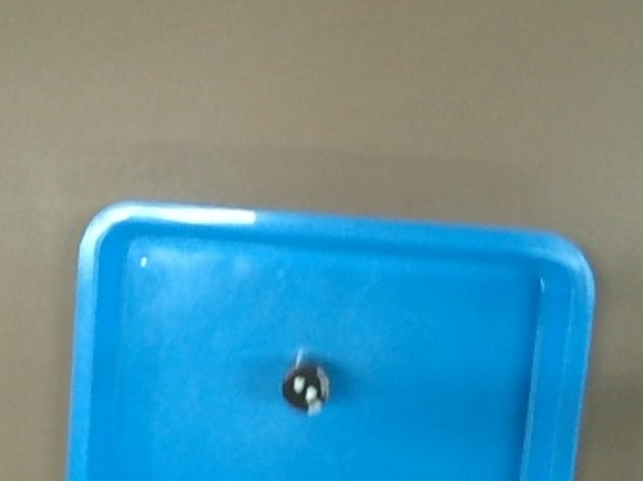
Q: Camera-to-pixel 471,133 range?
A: 50.3 cm
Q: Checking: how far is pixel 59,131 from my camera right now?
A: 50.6 cm
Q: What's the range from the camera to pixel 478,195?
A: 50.3 cm
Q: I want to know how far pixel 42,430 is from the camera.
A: 50.8 cm
